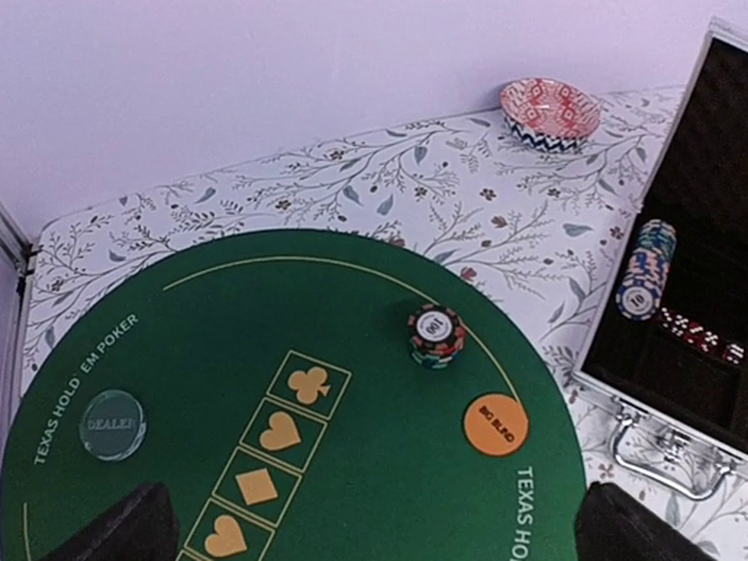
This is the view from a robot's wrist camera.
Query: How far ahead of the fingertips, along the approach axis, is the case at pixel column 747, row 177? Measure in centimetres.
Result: 28.4
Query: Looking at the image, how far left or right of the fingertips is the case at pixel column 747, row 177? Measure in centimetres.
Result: 32.7 right
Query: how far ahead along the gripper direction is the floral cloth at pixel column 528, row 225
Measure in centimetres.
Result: 38.6
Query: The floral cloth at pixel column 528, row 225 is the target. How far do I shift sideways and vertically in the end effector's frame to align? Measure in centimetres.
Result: 15.2 right and 8.1 down
